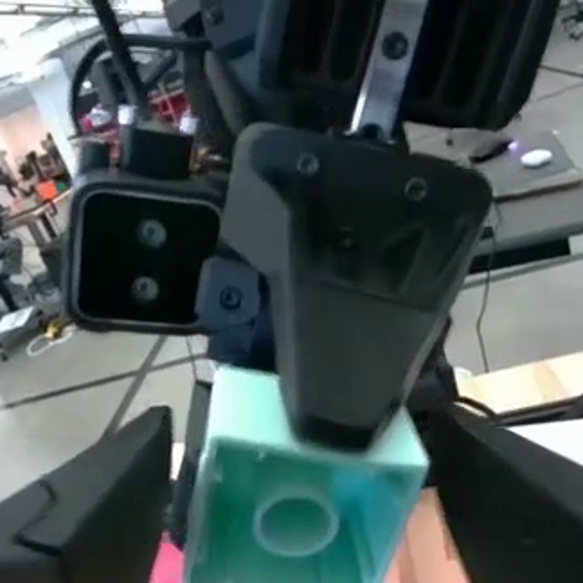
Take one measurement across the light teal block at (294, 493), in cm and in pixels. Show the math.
Physical size ≈ 3.0 cm
Edges: (198, 476), (407, 514)
Size in the image = √((407 − 198)² + (514 − 476)²) = 212 px
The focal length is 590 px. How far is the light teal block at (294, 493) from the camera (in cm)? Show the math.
Distance from the camera = focal length × physical size / size in the image = 590 × 3.0 / 212 = 8.3 cm
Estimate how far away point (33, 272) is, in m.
4.878
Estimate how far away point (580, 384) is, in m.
0.657
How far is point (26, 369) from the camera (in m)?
3.994
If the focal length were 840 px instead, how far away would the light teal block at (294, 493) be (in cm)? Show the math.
Distance from the camera = focal length × physical size / size in the image = 840 × 3.0 / 212 = 11.9 cm
